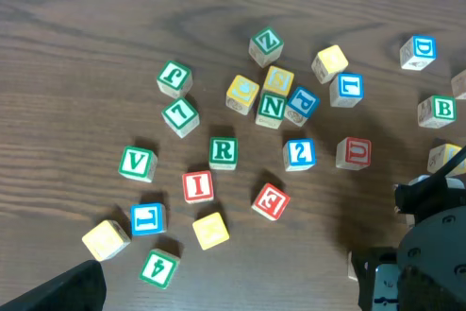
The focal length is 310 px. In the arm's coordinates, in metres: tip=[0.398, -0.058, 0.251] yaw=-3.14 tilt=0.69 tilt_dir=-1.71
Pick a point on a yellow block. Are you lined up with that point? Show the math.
Yellow block: at (210, 228)
Going straight down, the gripper lands at: (221, 251)
Offset right in the picture: about -0.012 m
Offset up in the picture: about 0.024 m
Picture right, in the arm's axes = (cos(yaw), sin(yaw)) = (cos(-3.14), sin(-3.14)) = (-1.000, -0.002)
Picture up, in the arm's axes = (-sin(yaw), cos(yaw)) = (0.002, -1.000)
Move = offset right * picture right + offset up * picture up = -0.012 * (-1.000, -0.002) + 0.024 * (0.002, -1.000) = (0.012, -0.024) m
Goal = tip + move = (0.398, -0.058) + (0.012, -0.024) = (0.410, -0.082) m
Distance to move = sqrt(0.012^2 + (-0.024)^2) = 0.027 m
Lined up (within 0.02 m)? 0.027 >= 0.02, so no
